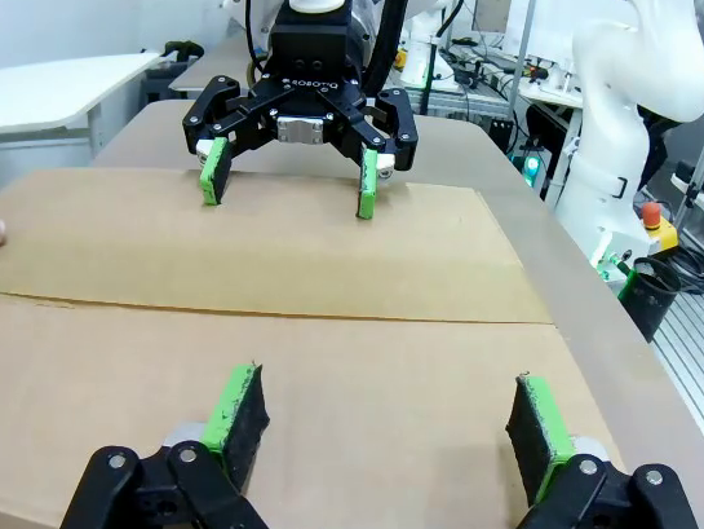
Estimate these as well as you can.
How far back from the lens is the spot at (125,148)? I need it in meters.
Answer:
0.599
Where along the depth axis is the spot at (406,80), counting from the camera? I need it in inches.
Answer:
60.9
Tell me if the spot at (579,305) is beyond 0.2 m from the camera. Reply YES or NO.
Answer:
YES
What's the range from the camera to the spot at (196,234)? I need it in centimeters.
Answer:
24.1
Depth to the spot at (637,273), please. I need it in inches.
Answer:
21.8
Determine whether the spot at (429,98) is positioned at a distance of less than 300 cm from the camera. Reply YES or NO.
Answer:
YES
